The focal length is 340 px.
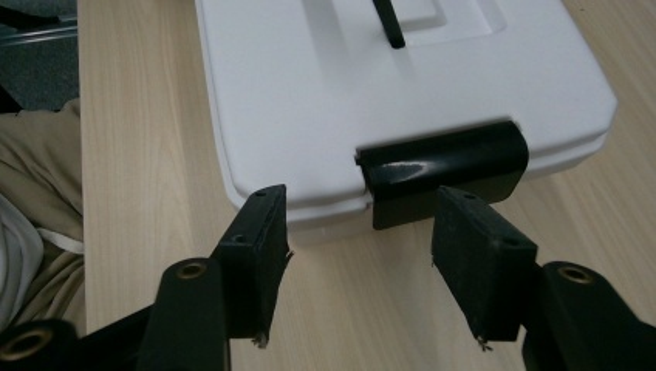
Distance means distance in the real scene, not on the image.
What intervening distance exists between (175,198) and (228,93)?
16.8 cm

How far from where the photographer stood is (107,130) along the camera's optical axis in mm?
300

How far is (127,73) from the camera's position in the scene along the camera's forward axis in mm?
320

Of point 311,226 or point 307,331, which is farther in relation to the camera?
point 307,331

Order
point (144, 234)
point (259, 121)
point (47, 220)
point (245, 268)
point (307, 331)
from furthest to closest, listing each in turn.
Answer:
1. point (47, 220)
2. point (144, 234)
3. point (307, 331)
4. point (259, 121)
5. point (245, 268)

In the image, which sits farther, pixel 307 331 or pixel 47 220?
pixel 47 220

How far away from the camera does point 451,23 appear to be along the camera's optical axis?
0.540ft

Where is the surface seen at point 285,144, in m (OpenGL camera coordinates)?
(-0.017, 0.016, -0.135)

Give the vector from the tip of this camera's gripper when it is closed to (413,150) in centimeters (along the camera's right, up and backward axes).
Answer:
(2.6, 2.0, -2.2)

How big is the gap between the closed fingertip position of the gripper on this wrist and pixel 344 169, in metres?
0.024

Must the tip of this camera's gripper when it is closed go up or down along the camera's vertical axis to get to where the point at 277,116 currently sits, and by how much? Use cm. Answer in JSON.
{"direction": "up", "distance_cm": 3.5}

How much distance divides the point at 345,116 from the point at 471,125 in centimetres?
5.3

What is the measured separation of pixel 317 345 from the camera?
9.68 inches

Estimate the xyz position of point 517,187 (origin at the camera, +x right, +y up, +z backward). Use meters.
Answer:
(0.164, -0.002, -0.290)

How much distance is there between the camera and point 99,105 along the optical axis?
0.308 meters

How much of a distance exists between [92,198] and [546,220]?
38.2cm

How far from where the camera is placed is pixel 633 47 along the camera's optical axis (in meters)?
0.344

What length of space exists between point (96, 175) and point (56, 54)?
3.782 ft

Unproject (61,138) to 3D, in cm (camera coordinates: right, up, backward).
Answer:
(-29.7, 5.3, -37.2)

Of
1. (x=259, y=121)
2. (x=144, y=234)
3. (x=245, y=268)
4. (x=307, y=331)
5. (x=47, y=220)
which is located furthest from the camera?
(x=47, y=220)

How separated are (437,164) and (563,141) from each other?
57 millimetres

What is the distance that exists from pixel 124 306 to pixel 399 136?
0.796 feet

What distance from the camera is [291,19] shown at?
156 mm

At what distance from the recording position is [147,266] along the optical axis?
26.2 centimetres

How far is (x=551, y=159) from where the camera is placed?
0.146 m

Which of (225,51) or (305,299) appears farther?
(305,299)

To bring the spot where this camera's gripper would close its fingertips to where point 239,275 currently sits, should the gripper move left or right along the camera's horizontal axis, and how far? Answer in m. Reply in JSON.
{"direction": "left", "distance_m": 0.028}
